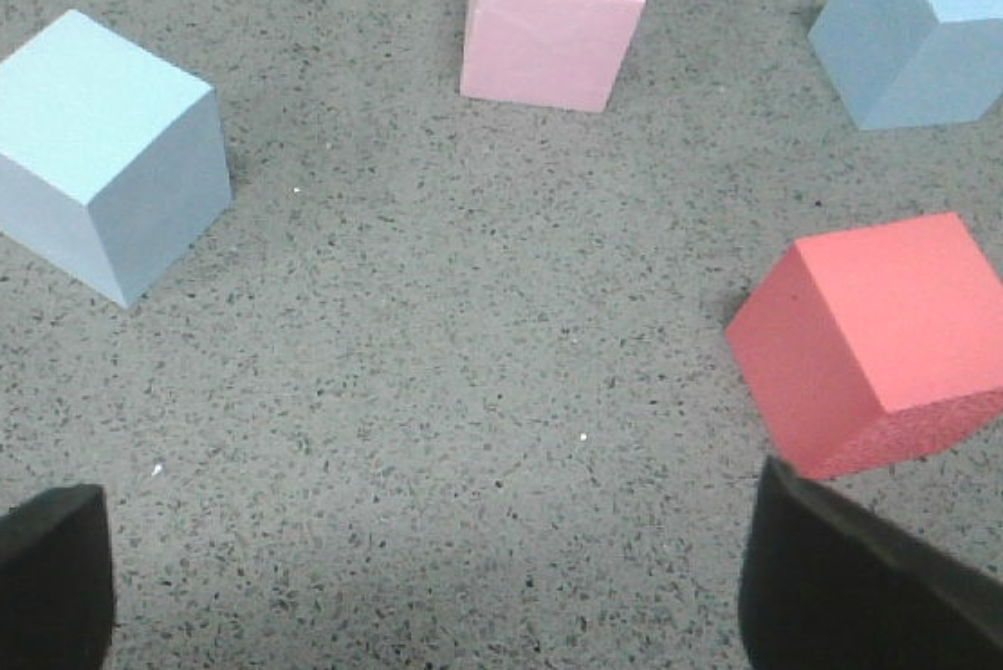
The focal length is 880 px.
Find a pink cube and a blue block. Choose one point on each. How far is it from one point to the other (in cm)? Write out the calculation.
Pink cube: at (868, 342), depth ≈ 26.4 cm
Blue block: at (91, 147), depth ≈ 27.2 cm
Offset in the image plane ≈ 24.1 cm
Depth offset = 27.2 - 26.4 = 0.8 cm
Distance = sqrt(offset in the image plane^2 + depth offset^2) = sqrt(24.1^2 + 0.8^2) = 24.1 cm
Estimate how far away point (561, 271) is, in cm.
34.0
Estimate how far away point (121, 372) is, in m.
0.302
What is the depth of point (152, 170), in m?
0.284
